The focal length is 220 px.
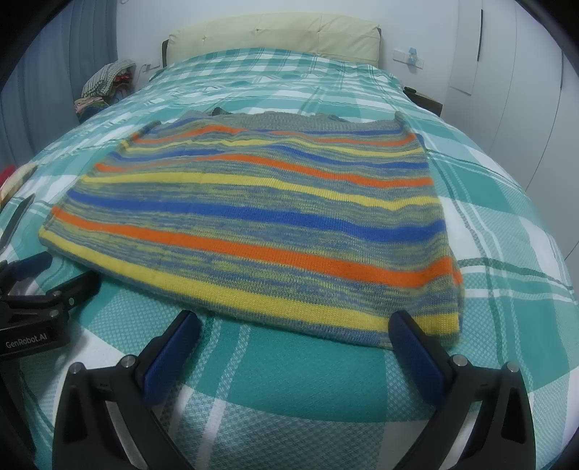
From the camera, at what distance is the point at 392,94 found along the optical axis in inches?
24.62

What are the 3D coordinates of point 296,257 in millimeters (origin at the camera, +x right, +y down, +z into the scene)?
(2, 5, 114)

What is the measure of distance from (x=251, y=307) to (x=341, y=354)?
44 millimetres

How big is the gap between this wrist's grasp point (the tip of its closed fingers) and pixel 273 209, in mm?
62

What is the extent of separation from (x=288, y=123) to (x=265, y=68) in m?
1.117

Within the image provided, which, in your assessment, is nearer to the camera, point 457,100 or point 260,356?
point 260,356

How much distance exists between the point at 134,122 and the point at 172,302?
0.490m

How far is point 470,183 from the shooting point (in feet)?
0.588

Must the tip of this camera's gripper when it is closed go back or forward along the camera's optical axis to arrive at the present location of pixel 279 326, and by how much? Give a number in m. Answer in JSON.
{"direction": "back", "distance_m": 0.035}

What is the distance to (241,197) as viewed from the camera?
0.464ft

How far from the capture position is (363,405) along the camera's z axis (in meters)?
0.070

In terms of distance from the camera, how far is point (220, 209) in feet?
0.446

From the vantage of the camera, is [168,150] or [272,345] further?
[168,150]

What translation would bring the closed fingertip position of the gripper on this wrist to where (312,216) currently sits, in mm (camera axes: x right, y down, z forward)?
(10, -56, 2)

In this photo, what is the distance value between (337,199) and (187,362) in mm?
128

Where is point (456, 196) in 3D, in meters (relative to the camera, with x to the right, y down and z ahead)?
(0.152, -0.049, 0.164)

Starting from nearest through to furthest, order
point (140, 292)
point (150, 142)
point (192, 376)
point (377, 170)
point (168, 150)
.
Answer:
point (192, 376) < point (140, 292) < point (377, 170) < point (168, 150) < point (150, 142)

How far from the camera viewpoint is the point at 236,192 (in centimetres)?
14.4

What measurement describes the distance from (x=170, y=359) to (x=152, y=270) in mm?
57

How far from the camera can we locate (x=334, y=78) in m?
0.790

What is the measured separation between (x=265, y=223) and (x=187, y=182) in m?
0.076

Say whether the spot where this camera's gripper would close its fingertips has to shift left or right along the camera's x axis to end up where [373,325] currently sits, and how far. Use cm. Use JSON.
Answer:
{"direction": "right", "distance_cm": 3.5}

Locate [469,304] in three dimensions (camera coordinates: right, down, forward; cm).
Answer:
(9.9, 3.2, 9.4)

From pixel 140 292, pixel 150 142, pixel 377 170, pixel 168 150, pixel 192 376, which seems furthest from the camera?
pixel 150 142

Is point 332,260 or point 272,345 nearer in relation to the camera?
point 272,345

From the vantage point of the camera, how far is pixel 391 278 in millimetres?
107

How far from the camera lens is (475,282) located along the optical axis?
0.340 ft
